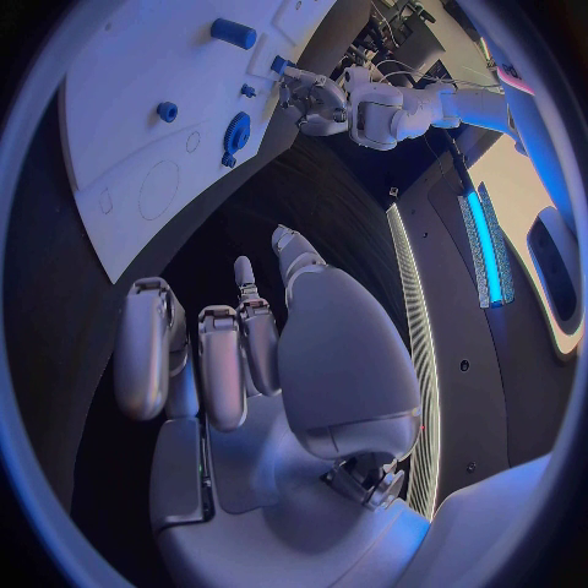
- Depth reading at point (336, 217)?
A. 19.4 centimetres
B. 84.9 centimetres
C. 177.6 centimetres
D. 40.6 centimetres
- C
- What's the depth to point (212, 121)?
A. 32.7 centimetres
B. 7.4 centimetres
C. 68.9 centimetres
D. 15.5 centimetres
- D
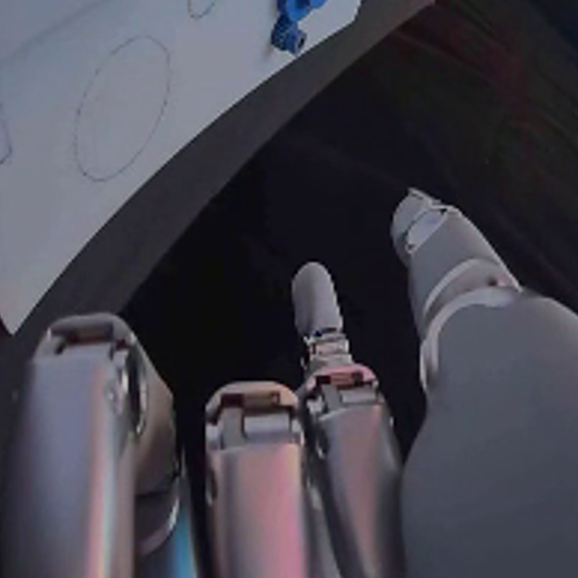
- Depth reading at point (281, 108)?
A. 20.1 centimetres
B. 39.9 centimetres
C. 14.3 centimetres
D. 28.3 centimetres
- B
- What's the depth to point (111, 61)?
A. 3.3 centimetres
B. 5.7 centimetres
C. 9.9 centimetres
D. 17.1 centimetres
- D
